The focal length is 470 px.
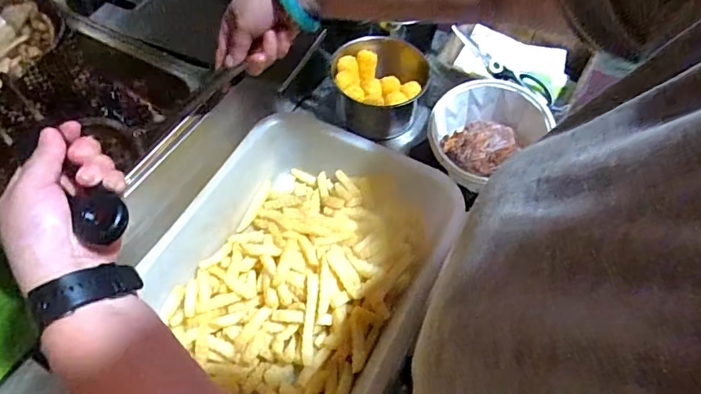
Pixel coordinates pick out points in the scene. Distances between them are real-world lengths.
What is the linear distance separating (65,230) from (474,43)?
2.017 feet

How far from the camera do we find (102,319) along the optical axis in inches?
10.63

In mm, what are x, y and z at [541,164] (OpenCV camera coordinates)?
(116, -20, 285)

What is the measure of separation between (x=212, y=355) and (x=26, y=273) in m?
0.30

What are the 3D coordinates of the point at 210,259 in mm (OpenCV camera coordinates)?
(-171, 76, 570)

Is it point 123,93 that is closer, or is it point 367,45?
point 123,93

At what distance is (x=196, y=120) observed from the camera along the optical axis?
0.56m

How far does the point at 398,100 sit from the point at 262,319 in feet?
1.19

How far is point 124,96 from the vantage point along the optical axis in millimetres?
663

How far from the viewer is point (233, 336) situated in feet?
1.77

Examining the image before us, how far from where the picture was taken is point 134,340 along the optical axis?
0.27 m

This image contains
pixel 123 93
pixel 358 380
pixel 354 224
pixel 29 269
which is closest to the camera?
pixel 29 269

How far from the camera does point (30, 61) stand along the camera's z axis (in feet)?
1.57

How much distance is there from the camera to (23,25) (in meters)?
0.50

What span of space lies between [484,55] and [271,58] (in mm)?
381

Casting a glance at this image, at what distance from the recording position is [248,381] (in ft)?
1.69

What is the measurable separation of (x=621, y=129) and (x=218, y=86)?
41.7cm

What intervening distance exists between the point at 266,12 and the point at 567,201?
34.0cm

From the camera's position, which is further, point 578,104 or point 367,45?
point 367,45

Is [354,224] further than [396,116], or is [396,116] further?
[396,116]

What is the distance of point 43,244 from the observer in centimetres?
27.7

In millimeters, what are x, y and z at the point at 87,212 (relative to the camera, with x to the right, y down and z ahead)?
(-165, 10, 294)

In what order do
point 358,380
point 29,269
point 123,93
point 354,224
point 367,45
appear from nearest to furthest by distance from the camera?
point 29,269
point 358,380
point 354,224
point 123,93
point 367,45
